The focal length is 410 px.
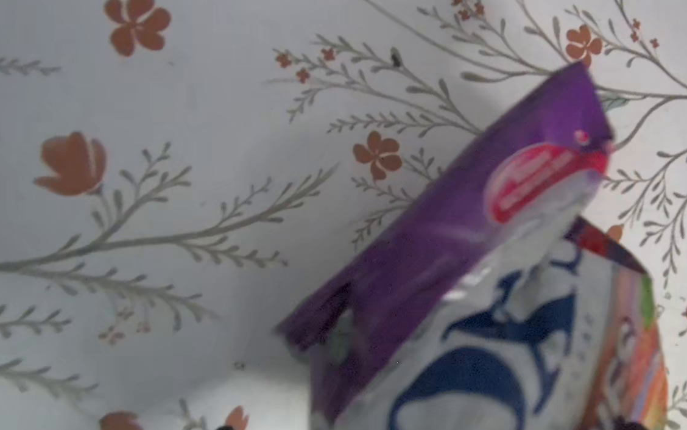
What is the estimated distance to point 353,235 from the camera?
0.422ft

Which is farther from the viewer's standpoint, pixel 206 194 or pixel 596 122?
pixel 206 194

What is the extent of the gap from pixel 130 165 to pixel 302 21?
0.062 meters

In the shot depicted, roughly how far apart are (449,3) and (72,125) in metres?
0.116

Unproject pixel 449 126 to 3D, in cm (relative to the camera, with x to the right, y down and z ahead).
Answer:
(3.7, -2.8, 13.4)

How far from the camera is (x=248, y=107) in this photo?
12.9cm

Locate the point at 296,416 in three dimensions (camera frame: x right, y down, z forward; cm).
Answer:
(-1.2, 5.4, 12.4)

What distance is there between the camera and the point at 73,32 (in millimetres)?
126

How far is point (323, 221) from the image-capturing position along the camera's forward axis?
0.421ft

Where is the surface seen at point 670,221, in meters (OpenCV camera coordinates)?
(0.129, 0.002, 0.139)

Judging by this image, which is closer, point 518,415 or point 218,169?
point 518,415

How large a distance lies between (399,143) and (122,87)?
0.256ft

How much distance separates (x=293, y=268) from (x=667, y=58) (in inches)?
6.47

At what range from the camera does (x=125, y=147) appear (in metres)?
0.125

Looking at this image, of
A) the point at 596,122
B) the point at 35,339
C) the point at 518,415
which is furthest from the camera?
the point at 35,339

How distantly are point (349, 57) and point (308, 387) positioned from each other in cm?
9.5

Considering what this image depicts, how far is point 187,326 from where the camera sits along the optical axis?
123 millimetres

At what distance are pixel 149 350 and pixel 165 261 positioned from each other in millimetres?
22

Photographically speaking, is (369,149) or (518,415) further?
(369,149)

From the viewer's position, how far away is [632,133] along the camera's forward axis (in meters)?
0.140

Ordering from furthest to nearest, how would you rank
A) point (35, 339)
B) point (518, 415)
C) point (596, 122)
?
point (35, 339) > point (596, 122) > point (518, 415)

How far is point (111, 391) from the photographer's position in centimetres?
12.1

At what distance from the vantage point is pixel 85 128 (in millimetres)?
125
